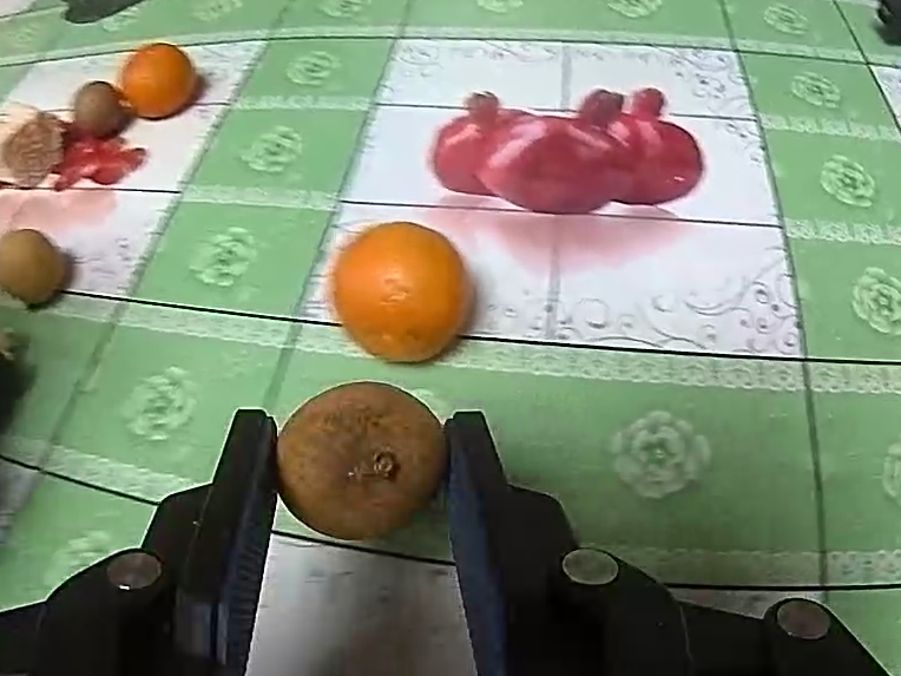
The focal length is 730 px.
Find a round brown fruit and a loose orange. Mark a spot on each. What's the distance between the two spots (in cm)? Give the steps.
Round brown fruit: at (360, 458), depth ≈ 10.8 cm
Loose orange: at (401, 288), depth ≈ 16.4 cm
Gap across the image ≈ 2.5 cm
Depth gap = 16.4 - 10.8 = 5.6 cm
Total distance = √(gap across the image² + depth gap²) = √(2.5² + 5.6²) = 6.1 cm
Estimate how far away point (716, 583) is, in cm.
12.6
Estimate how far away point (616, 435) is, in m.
0.156
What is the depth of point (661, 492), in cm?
14.3
